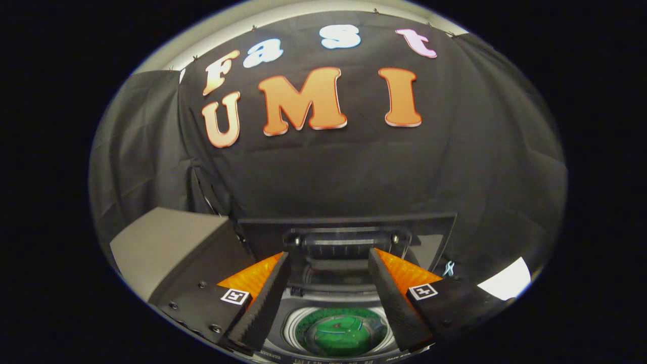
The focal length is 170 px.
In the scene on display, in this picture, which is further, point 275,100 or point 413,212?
point 413,212

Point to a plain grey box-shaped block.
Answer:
(162, 242)

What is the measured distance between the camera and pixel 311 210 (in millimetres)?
853

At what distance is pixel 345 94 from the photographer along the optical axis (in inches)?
22.83

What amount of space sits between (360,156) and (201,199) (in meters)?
1.140

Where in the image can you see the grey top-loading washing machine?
(298, 324)

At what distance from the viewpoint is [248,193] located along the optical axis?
929 millimetres

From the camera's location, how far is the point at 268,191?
869 mm

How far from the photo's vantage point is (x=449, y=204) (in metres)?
0.689

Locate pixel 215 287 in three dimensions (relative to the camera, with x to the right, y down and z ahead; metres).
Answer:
(-0.069, 0.069, 0.065)

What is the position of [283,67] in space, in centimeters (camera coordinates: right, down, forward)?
(-20.9, -65.8, 56.0)

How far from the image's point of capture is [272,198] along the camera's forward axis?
2.914 feet

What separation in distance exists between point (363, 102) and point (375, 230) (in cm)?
59.2

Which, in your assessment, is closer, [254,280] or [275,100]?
[254,280]

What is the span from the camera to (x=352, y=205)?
0.784 metres

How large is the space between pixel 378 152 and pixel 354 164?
0.387 feet

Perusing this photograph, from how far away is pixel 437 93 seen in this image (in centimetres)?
49.9

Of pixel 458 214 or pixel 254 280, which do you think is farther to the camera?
pixel 458 214

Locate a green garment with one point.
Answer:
(343,333)

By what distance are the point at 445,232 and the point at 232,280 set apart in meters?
0.306
